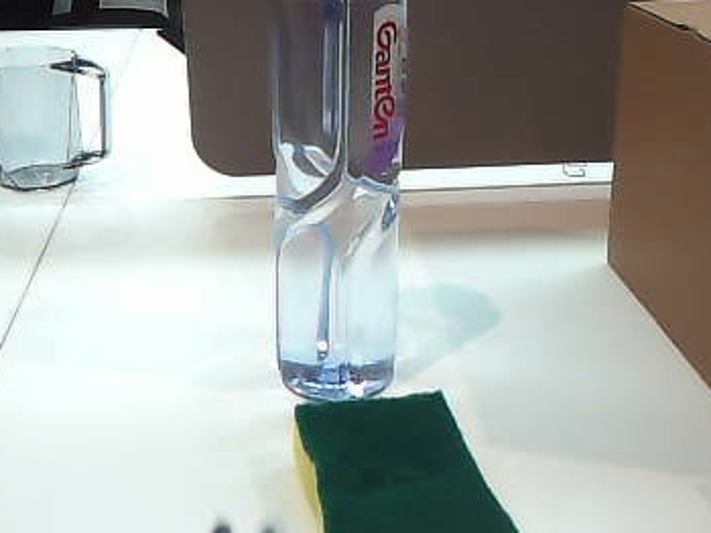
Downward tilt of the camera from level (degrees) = 25
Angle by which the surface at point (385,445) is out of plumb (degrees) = 82
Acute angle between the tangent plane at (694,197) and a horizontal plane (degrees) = 87
